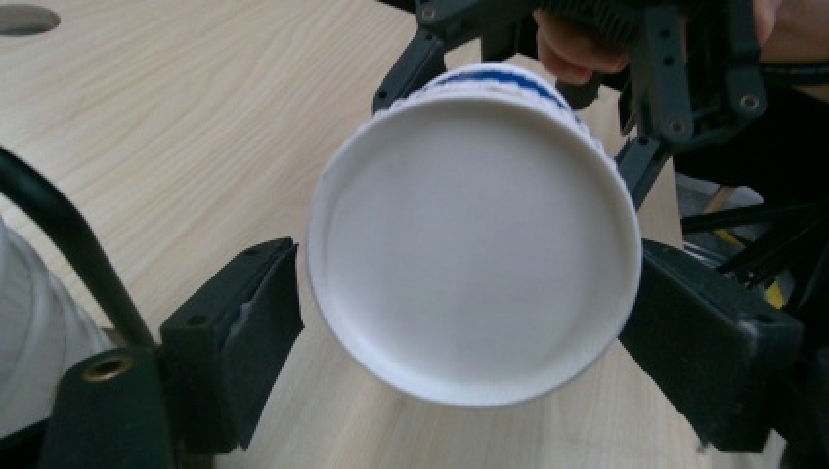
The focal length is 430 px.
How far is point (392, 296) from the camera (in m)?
0.081
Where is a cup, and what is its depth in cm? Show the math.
Position in the image: (474, 251)
Edge pixels: (371, 120), (575, 375)
Size in the image = √((575 - 371)² + (375 - 120)²) = 327 px
Physical size ≈ 5.9 cm
Depth = focal length · physical size / size in the image = 430 · 5.9 / 327 = 7.8 cm
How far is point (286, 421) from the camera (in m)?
0.179
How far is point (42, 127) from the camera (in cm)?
25.5
